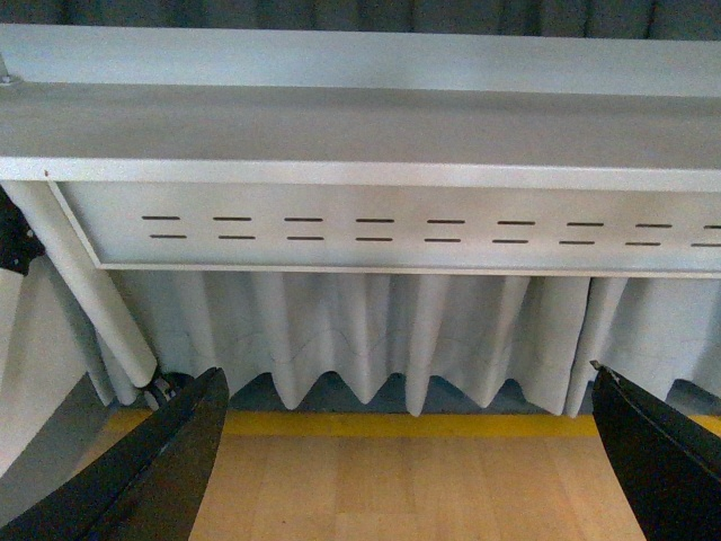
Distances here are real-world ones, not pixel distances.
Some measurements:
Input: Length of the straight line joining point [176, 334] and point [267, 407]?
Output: roughly 21.5cm
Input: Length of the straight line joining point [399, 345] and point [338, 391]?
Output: roughly 15.8cm
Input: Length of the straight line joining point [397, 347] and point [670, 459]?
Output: roughly 71.2cm
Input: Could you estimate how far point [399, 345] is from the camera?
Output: roughly 78.0cm
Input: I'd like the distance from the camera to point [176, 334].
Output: roughly 76.6cm
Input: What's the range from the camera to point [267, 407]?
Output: roughly 83.6cm
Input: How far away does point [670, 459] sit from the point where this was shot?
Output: roughly 7.6cm
